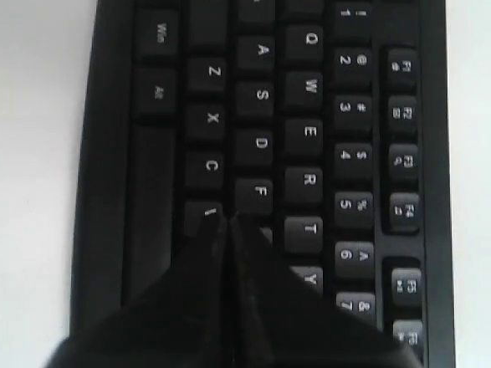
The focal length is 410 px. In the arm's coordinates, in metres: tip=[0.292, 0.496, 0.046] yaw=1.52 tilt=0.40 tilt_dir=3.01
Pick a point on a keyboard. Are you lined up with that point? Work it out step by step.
Keyboard: pixel (274, 94)
Going straight down, the gripper lands at: (221, 243)
Gap right in the picture ≈ 0.020 m
Gap up in the picture ≈ 0.059 m
Picture right, in the arm's axes = (cos(yaw), sin(yaw)) = (cos(1.52), sin(1.52)) = (0.051, 0.999)
Picture up, in the arm's axes = (-sin(yaw), cos(yaw)) = (-0.999, 0.051)
Move = gap right × picture right + gap up × picture up = 0.020 × (0.051, 0.999) + 0.059 × (-0.999, 0.051) = (-0.058, 0.023) m
Target = tip + move = (0.292, 0.496) + (-0.058, 0.023) = (0.234, 0.519) m
Length of the move = √((-0.058)² + 0.023²) = 0.062 m
Lined up (within 0.02 m)? 0.062 ≥ 0.02, so no
